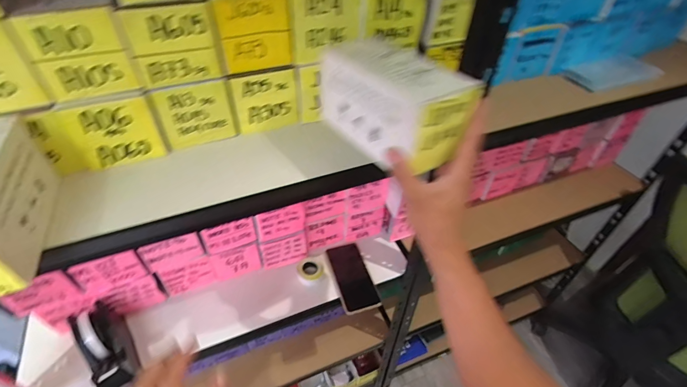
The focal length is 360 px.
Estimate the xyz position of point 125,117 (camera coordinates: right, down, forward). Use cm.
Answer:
(-27.1, -9.4, 44.4)

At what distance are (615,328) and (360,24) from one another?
1.19 meters

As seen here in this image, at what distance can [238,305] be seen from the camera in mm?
721

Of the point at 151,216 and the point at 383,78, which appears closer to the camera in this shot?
the point at 383,78

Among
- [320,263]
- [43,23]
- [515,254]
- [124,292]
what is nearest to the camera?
[43,23]

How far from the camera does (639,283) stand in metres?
1.06

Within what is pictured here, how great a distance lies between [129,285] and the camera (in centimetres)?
65.4

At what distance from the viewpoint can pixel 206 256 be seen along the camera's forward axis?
0.69 m

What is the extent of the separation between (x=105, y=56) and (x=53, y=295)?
0.44m

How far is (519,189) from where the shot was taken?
100.0cm

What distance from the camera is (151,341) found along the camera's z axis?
26.60 inches

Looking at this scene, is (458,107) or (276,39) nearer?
(458,107)

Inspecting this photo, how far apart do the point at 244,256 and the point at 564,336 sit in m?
1.42

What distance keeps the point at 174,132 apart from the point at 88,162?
0.370ft

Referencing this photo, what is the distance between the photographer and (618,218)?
113.5cm

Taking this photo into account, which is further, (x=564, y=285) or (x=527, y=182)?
(x=564, y=285)

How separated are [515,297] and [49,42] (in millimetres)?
1659

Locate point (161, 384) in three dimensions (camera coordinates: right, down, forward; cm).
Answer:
(-18.1, 19.0, 35.5)

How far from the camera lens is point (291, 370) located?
0.99 metres

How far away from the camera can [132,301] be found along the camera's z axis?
68.8 cm

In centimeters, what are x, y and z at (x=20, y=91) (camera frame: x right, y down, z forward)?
(-35.3, -11.1, 39.1)

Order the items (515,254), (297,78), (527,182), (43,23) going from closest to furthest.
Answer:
1. (43,23)
2. (297,78)
3. (527,182)
4. (515,254)

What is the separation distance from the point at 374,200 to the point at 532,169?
1.601 ft
